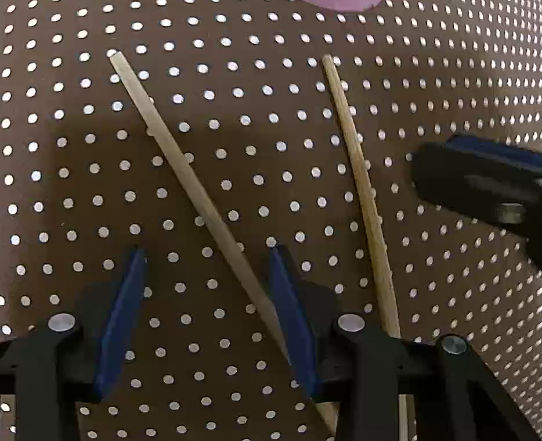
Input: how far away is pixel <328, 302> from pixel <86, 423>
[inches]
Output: 4.1
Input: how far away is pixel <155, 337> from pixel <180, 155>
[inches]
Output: 2.6
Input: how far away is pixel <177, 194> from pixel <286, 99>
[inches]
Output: 2.2
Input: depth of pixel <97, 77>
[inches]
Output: 4.6
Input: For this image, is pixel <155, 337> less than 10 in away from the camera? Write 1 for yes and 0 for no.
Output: 1
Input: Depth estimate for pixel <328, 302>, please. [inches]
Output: 3.6
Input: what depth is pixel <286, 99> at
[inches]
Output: 5.3
